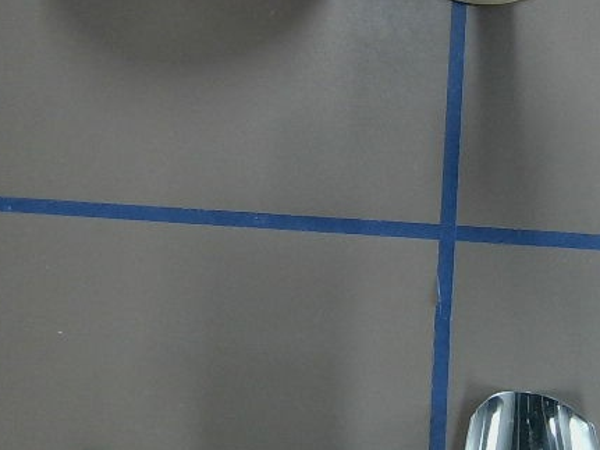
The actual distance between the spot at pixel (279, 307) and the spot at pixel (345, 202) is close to 80mm.
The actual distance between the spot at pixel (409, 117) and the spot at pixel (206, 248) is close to 160mm.
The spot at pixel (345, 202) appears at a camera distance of 423mm.
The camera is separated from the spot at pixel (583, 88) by 414mm.
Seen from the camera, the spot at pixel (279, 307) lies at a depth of 418mm.
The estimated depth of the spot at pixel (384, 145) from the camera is 425mm.
